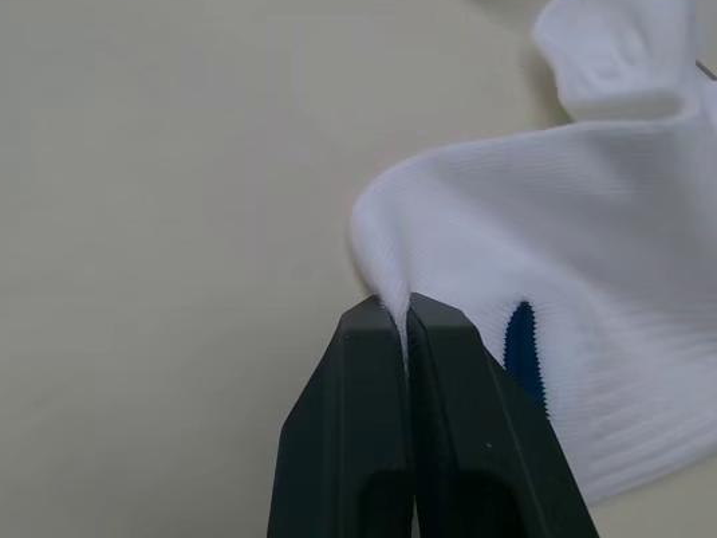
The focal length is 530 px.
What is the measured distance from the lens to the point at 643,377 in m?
0.10

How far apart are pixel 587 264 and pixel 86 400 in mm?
100

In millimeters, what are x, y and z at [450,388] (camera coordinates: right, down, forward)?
(12, 15, 67)

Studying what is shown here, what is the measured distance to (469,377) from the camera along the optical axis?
69mm

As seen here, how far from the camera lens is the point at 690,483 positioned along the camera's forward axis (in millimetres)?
97

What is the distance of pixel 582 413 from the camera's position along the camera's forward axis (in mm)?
95

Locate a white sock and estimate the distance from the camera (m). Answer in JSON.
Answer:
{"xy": [621, 274], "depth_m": 0.113}

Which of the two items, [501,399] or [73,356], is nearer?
[501,399]

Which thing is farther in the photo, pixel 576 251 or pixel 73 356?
pixel 576 251

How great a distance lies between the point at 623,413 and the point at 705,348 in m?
0.03

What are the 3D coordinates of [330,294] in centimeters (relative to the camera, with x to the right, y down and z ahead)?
(-0.5, 0.5, 9.9)

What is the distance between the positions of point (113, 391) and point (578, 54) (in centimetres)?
14.0

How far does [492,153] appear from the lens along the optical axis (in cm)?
11.6

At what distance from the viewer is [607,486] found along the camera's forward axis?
92 mm

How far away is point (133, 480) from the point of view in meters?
0.08

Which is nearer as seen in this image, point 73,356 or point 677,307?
point 73,356

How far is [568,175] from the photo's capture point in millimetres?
117

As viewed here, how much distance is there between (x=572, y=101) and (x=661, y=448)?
8.4 cm
